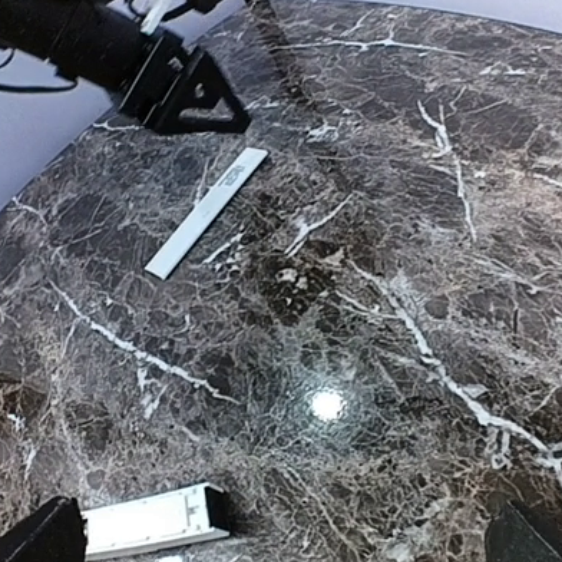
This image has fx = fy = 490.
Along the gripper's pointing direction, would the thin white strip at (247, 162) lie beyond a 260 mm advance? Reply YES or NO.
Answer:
YES
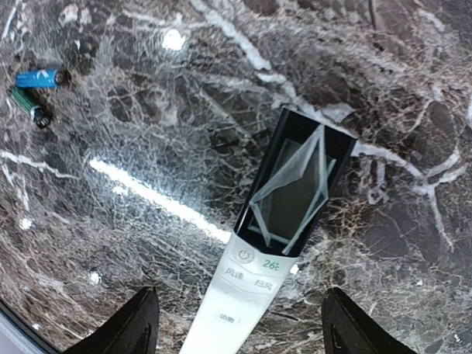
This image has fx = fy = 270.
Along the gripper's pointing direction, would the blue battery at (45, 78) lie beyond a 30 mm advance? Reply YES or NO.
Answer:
YES
